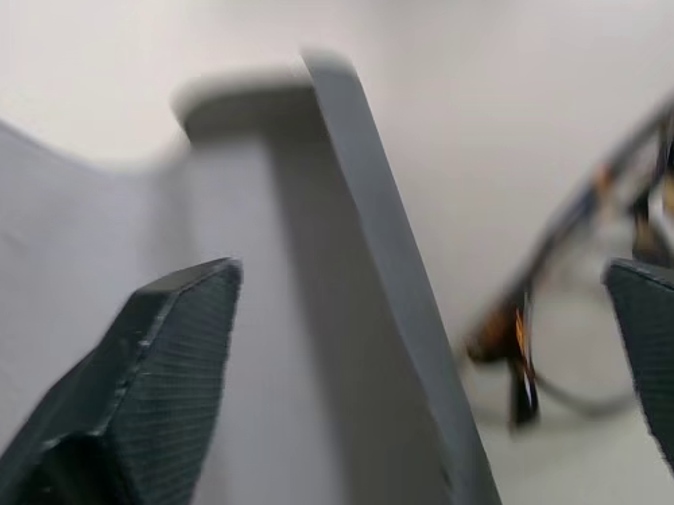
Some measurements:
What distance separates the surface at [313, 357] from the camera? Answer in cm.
15.0 centimeters
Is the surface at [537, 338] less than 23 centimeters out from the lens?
Yep
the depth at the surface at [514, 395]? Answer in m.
0.138 meters
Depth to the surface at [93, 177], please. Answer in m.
0.187 meters
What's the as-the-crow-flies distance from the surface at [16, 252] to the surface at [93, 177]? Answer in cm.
3.4 centimeters
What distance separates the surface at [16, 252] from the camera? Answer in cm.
17.7 centimeters
